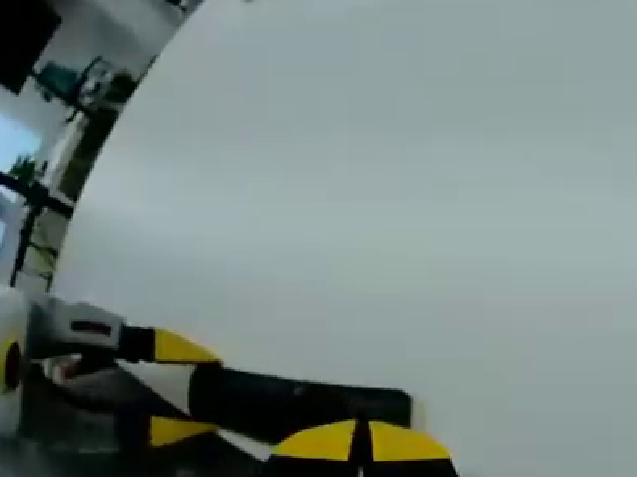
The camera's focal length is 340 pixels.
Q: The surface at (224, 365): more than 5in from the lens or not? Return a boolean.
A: true
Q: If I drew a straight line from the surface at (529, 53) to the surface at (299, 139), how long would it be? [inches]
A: 7.3in
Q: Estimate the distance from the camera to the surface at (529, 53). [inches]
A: 6.9in
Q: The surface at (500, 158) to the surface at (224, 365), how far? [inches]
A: 8.5in
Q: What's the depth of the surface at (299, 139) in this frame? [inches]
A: 10.3in
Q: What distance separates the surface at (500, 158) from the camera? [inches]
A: 6.4in
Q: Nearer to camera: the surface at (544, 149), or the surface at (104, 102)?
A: the surface at (544, 149)
